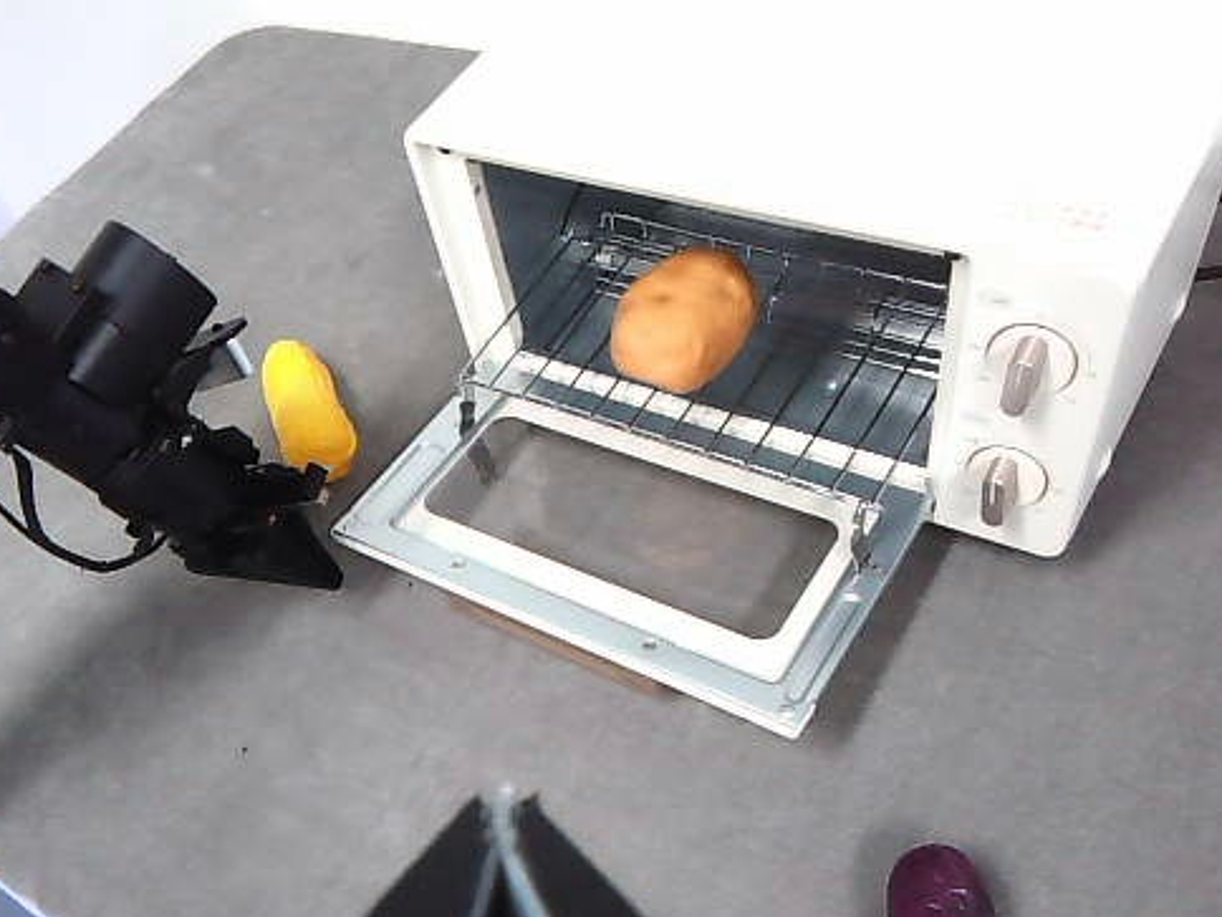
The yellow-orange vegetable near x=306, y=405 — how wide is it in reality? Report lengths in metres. Best guess: 0.049 metres.
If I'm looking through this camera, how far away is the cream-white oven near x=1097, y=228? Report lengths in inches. The cream-white oven near x=1097, y=228 sits about 18.0 inches away.
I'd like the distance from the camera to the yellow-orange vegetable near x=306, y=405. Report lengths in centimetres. About 73.5 centimetres from the camera.
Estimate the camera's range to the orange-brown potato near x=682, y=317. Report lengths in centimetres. Its depth is about 58.0 centimetres.
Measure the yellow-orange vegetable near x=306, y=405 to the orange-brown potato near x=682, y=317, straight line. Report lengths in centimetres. Looks like 27.0 centimetres.
